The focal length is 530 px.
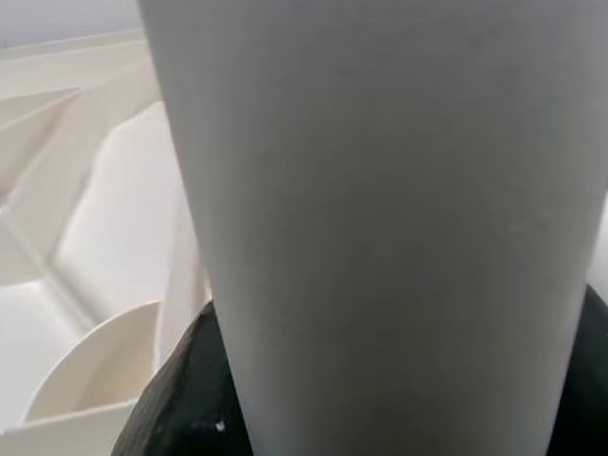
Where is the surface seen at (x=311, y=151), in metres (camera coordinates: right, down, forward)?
(0.001, -0.007, 0.051)

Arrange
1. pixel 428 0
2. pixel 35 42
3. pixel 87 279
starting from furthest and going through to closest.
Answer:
pixel 35 42
pixel 87 279
pixel 428 0

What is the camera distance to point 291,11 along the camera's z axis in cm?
4.7

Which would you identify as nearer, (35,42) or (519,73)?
(519,73)

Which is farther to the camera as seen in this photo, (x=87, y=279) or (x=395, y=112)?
(x=87, y=279)

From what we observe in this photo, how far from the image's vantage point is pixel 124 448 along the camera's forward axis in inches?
2.31

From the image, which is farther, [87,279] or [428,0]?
[87,279]

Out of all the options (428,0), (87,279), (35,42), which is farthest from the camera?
(35,42)

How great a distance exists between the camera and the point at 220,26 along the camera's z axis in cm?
4.9

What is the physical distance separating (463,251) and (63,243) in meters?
0.241

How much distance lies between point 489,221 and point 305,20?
0.026 metres

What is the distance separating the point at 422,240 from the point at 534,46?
0.067 feet

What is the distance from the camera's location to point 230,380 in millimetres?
62

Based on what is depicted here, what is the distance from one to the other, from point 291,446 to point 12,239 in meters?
0.233

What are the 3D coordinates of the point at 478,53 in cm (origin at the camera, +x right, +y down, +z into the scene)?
(1.5, -1.5, 4.6)

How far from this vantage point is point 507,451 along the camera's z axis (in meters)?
0.053

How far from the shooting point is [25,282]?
9.43 inches

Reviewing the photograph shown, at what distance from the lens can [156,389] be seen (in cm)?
6.4

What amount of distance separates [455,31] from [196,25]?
24 mm

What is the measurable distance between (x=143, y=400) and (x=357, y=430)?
2.7cm

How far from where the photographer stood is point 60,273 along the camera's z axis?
23.8 centimetres

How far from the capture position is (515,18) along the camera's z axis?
4.5 cm

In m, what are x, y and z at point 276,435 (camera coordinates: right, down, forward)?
(-0.003, 0.023, 0.057)
